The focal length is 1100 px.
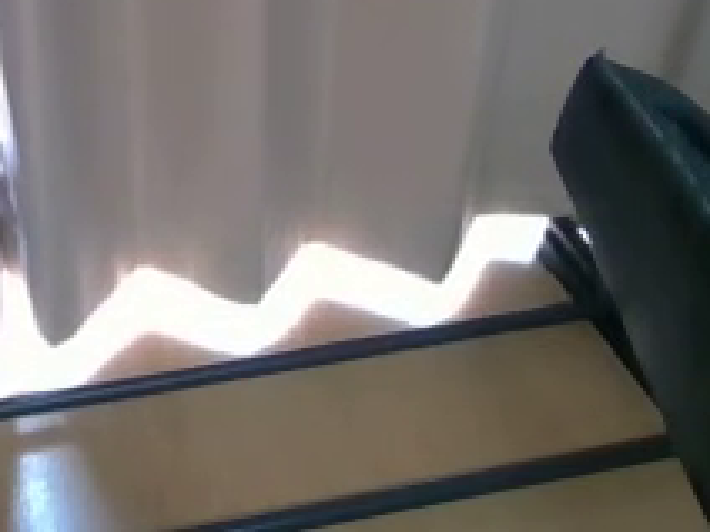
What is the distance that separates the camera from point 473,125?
1046mm

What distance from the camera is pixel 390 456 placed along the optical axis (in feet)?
3.306

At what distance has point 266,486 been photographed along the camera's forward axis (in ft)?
3.160

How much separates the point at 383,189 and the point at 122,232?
0.828ft

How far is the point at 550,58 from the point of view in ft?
3.515

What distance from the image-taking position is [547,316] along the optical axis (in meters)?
1.143

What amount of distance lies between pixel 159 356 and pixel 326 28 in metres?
0.344

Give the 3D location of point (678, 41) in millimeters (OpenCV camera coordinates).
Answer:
(286, -208, 1083)

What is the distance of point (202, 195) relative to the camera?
1011mm

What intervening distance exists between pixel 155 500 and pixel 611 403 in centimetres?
42.3

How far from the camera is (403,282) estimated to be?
1.144m

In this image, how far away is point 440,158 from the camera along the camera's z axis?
1059 mm

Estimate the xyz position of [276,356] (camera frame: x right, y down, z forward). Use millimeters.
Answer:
(-76, 84, 1059)

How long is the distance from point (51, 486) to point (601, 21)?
2.098ft

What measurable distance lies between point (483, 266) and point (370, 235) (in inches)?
5.41

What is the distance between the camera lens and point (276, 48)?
933 mm

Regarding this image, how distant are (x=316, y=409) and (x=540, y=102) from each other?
36.1 cm

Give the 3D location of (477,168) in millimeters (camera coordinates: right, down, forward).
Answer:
(112, -96, 1117)
